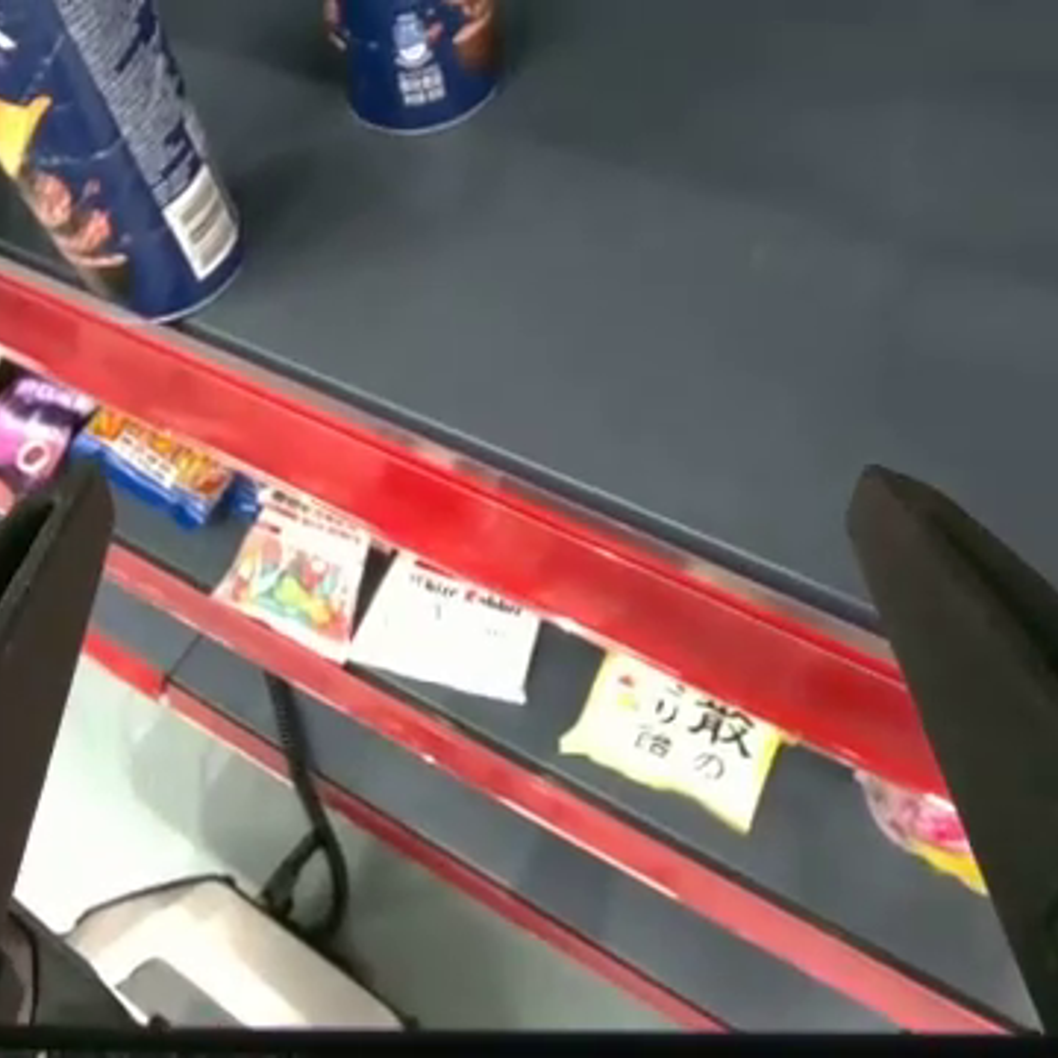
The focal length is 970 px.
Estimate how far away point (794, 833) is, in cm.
61.3
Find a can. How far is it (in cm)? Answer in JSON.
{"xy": [63, 74], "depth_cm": 25.5}
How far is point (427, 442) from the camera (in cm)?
30.5
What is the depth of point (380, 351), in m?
0.327
